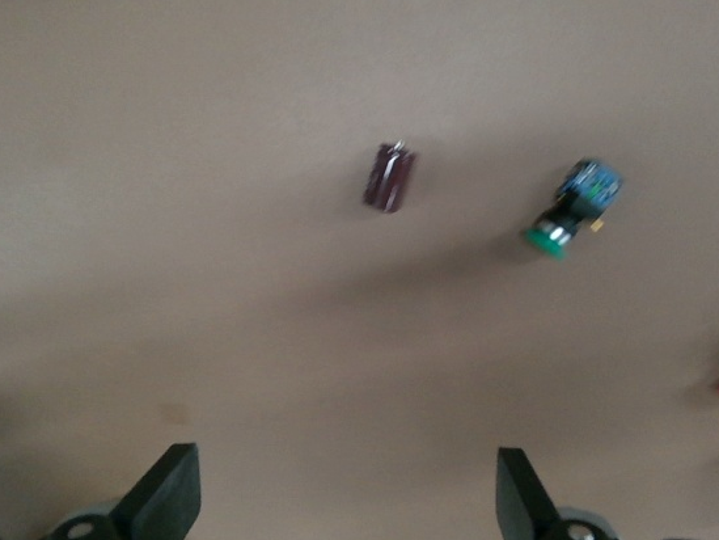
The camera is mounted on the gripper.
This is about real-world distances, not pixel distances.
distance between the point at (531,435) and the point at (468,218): 22.1 cm.
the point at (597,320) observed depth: 43.9 cm.
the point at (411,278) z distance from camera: 44.8 cm.
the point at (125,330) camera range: 49.3 cm.
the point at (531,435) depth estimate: 47.6 cm.
